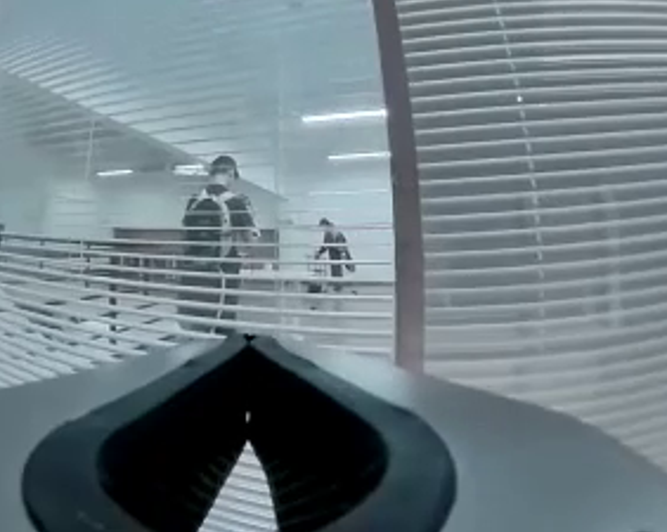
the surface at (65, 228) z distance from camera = 484 mm
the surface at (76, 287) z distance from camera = 490 mm
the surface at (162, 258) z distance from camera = 463 mm
